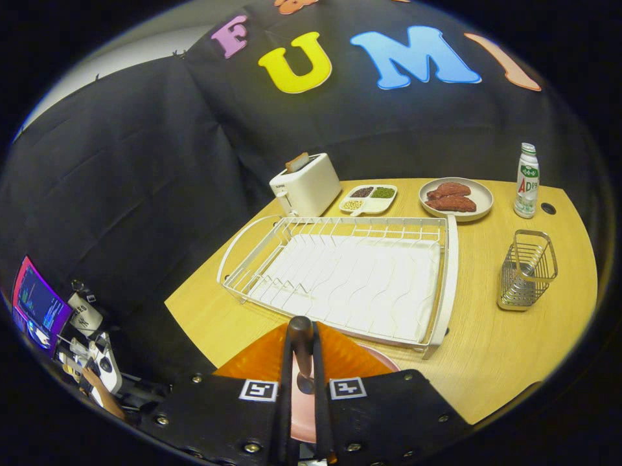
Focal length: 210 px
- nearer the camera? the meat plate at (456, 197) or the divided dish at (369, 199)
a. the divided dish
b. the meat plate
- b
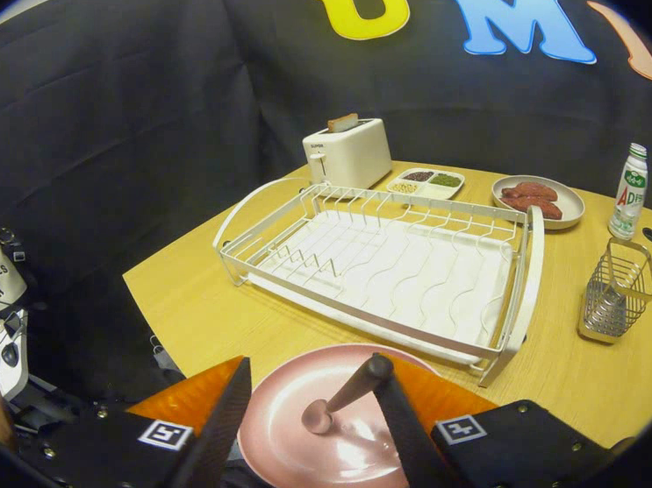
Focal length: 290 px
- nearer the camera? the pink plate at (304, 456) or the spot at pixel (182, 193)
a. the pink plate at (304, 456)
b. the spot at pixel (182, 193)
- a
